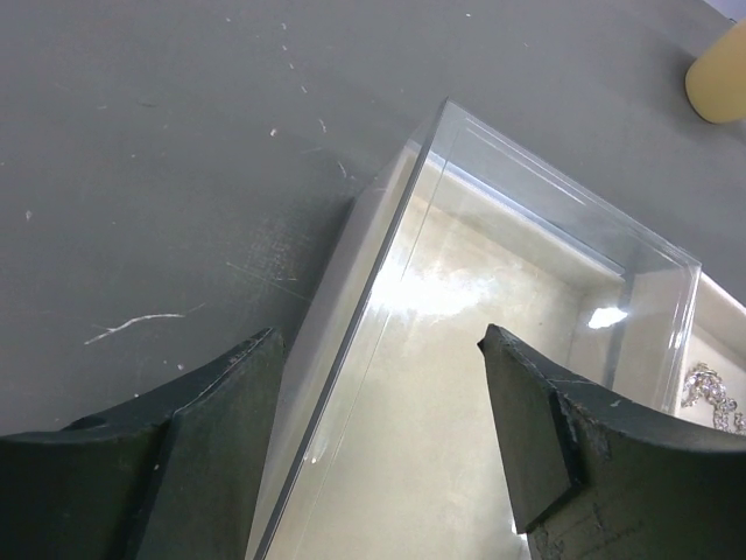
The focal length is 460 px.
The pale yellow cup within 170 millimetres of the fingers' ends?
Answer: No
